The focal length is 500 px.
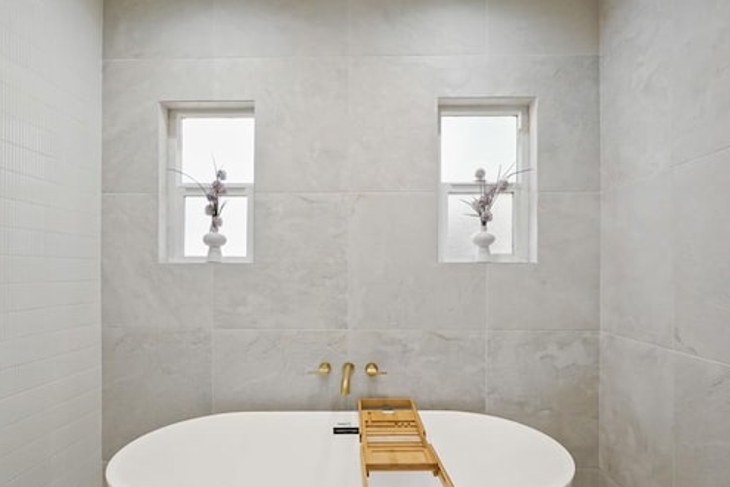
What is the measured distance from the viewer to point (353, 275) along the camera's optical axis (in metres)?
2.34

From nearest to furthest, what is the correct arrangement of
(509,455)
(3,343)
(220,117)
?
1. (3,343)
2. (509,455)
3. (220,117)

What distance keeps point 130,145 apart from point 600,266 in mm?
2267

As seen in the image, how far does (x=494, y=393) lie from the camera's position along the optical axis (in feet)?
7.63

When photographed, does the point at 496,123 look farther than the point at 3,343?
Yes

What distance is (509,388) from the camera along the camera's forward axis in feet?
7.62

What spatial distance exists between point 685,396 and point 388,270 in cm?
121

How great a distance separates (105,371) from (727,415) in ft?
7.98

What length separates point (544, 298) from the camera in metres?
2.35

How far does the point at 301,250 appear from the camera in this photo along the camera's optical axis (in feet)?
7.69

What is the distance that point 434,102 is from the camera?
7.79 ft

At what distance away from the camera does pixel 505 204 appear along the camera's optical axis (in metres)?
2.53

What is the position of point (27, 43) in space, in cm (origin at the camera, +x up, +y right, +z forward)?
(75, -127, 184)

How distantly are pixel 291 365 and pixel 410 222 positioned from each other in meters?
0.87

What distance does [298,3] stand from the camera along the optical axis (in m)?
2.39

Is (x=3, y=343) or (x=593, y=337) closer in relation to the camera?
(x=3, y=343)

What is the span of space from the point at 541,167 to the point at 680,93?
2.16ft

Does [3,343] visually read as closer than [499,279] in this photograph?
Yes

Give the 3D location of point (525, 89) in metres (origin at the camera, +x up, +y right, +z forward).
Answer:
(0.71, 0.74, 2.40)

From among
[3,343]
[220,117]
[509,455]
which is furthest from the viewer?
[220,117]

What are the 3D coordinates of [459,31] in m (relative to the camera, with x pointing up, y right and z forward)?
(0.98, 0.43, 2.40)

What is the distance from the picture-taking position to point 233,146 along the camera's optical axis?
2517 millimetres

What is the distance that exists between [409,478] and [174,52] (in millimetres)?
2229
